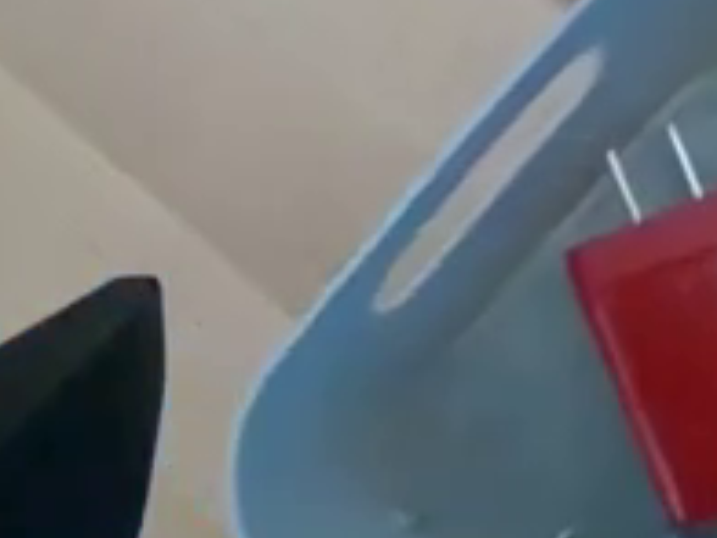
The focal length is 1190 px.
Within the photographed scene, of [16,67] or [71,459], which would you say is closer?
[71,459]

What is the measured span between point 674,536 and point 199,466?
0.343 feet

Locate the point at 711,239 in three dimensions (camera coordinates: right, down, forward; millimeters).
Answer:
(66, -6, 221)

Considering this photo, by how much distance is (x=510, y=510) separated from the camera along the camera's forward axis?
0.253 m

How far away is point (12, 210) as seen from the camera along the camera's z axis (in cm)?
29.3

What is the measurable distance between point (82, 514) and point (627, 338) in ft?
0.507

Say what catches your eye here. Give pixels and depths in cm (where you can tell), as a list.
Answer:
- grey tray [415,258]
- red pronged block [704,345]: 22.0 cm

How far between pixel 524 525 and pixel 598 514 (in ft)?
0.050

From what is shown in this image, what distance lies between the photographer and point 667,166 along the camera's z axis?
25.1 centimetres

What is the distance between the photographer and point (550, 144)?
0.219 meters

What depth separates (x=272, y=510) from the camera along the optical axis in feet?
0.641

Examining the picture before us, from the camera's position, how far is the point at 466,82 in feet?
0.879

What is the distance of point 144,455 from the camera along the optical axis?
0.101 meters

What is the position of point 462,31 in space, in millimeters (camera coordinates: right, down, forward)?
(24, -55, 269)

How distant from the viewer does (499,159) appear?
0.811ft

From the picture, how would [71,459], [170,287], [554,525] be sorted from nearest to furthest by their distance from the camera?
1. [71,459]
2. [554,525]
3. [170,287]

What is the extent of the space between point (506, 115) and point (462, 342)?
0.079 metres
